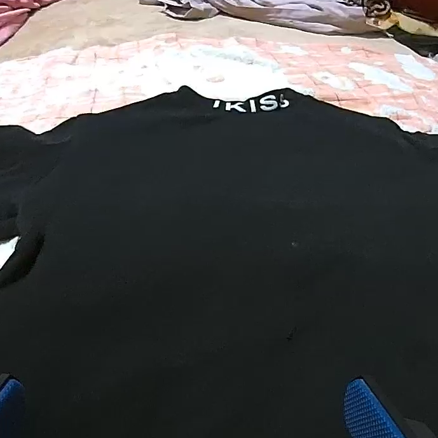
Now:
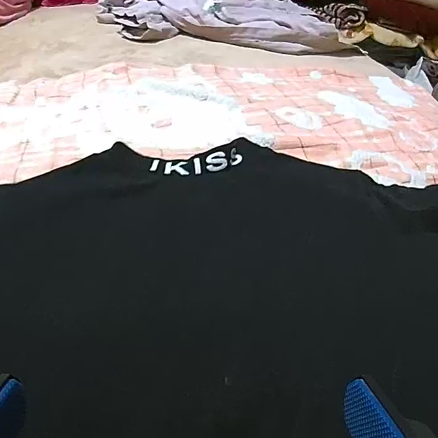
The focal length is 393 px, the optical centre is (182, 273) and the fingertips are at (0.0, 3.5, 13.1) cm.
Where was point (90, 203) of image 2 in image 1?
[166, 127]
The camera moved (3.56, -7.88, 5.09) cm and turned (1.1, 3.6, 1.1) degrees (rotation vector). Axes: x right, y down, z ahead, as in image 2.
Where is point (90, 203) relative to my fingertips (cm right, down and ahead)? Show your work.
Same point in image 1: (166, 127)
Lens distortion: too large to triangulate
Depth ~ 32.2 cm
Right of the camera ~ -7.7 cm
Down from the camera ~ -5.9 cm
Offset = (right, down, depth) - fingertips = (-7.7, -5.9, 32.2) - (0.0, 3.5, 13.1) = (-7.7, -9.4, 19.1) cm
Between the fingers? no
